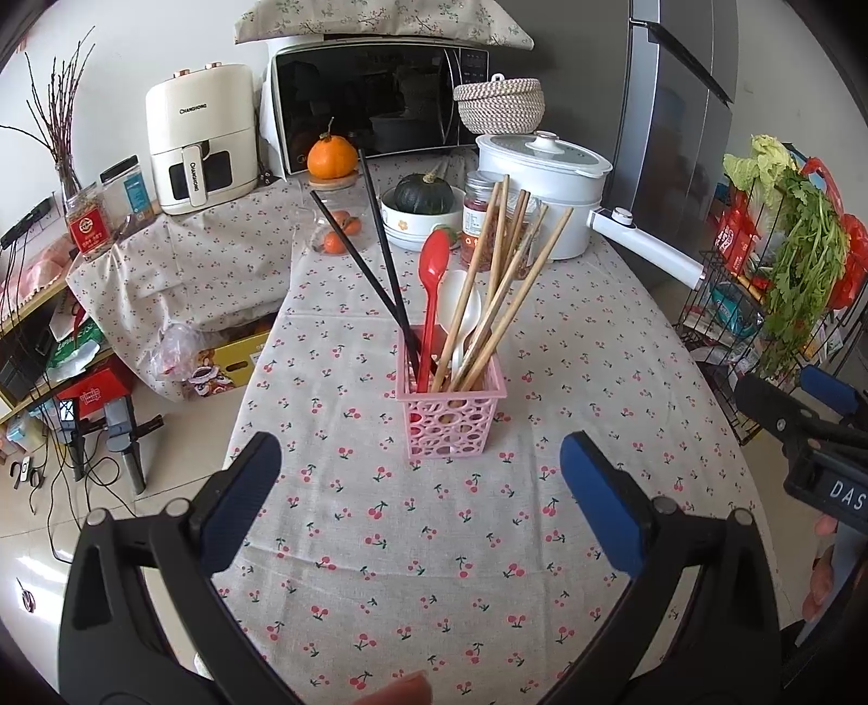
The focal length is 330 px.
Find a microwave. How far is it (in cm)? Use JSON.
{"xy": [384, 89], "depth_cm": 49.9}
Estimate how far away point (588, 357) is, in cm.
37.8
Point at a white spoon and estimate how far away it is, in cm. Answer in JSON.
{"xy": [453, 280], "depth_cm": 25.1}
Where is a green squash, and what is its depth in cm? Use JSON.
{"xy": [420, 194], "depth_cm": 49.3}
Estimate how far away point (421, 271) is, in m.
0.25
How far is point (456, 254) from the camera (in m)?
0.53
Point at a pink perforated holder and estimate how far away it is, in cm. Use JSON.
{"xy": [444, 424], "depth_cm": 25.3}
